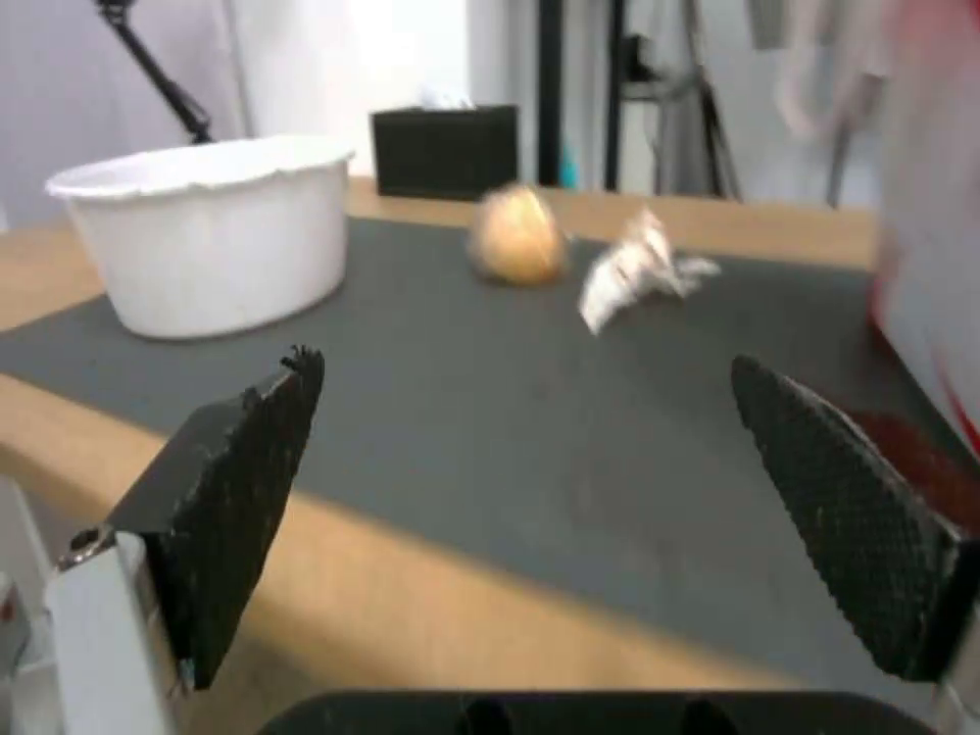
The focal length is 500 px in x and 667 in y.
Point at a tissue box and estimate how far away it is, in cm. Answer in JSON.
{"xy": [437, 154], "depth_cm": 75.9}
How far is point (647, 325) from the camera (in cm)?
37.3
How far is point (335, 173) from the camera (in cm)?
41.5
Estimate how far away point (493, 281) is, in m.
0.456
